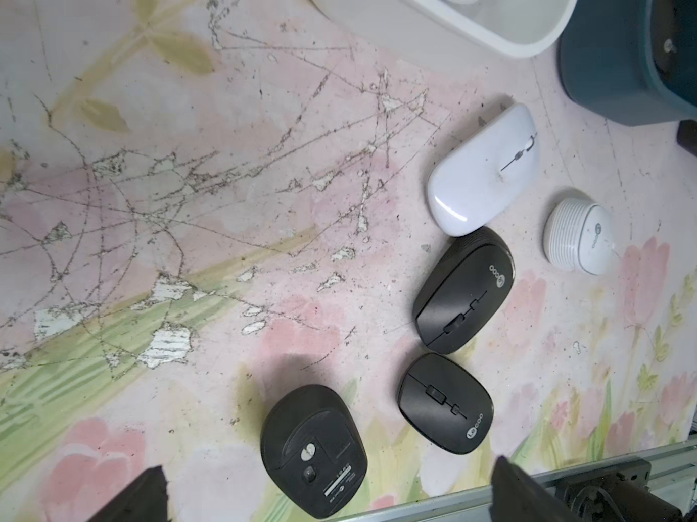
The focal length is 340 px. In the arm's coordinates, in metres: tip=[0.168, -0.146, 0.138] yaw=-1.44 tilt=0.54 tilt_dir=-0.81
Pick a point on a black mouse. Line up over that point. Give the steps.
Black mouse: pixel (467, 286)
Spot straight below the gripper: (239, 351)
Error right in the picture ~ 0.156 m
Error up in the picture ~ 0.032 m
Picture right, in the arm's axes = (cos(yaw), sin(yaw)) = (cos(-1.44), sin(-1.44)) = (0.130, -0.991)
Picture up, in the arm's axes = (-sin(yaw), cos(yaw)) = (0.991, 0.130)
Move = error right * picture right + error up * picture up = 0.156 * (0.130, -0.991) + 0.032 * (0.991, 0.130) = (0.052, -0.150) m
Target = tip + move = (0.168, -0.146) + (0.052, -0.150) = (0.220, -0.296) m
Distance to move = sqrt(0.052**2 + (-0.150)**2) = 0.159 m
Lined up before the move (within 0.02 m)? 0.159 >= 0.02, so no
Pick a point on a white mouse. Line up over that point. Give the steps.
White mouse: pixel (481, 177)
Spot straight below the gripper: (239, 351)
Error right in the picture ~ 0.164 m
Error up in the picture ~ 0.104 m
Picture right, in the arm's axes = (cos(yaw), sin(yaw)) = (cos(-1.44), sin(-1.44)) = (0.130, -0.991)
Picture up, in the arm's axes = (-sin(yaw), cos(yaw)) = (0.991, 0.130)
Move = error right * picture right + error up * picture up = 0.164 * (0.130, -0.991) + 0.104 * (0.991, 0.130) = (0.124, -0.149) m
Target = tip + move = (0.168, -0.146) + (0.124, -0.149) = (0.292, -0.295) m
Distance to move = sqrt(0.124**2 + (-0.149)**2) = 0.194 m
Lined up before the move (within 0.02 m)? 0.194 >= 0.02, so no
